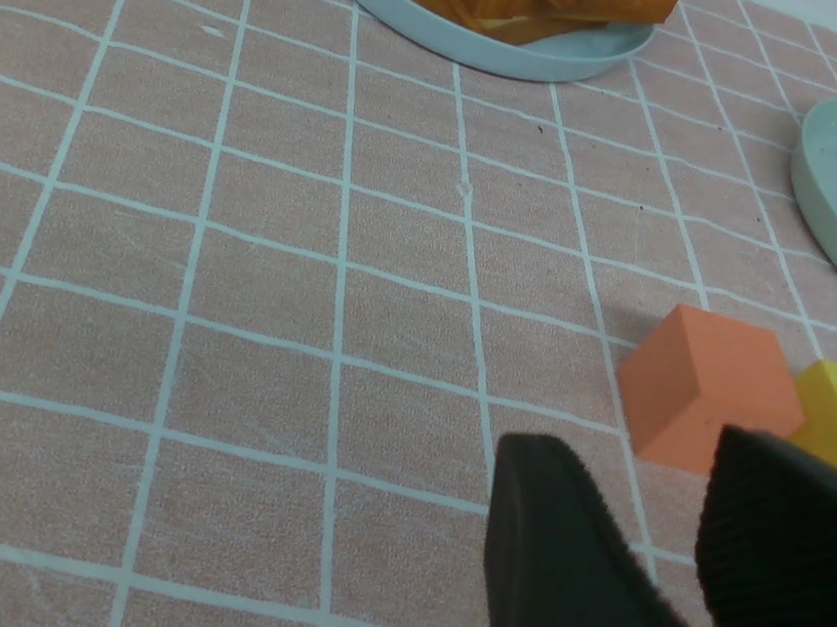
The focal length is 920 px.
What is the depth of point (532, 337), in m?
0.305
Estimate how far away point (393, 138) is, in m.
0.356
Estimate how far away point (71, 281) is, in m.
0.263
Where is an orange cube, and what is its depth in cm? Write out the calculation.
Pixel: (703, 377)
Edge pixels: (627, 421), (780, 347)
Size in pixels = sqrt((780 - 627)^2 + (421 - 347)^2) = 170 px
Real size: about 4.8 cm
Distance = focal length * real size / size in pixels = 920 * 4.8 / 170 = 26.0 cm
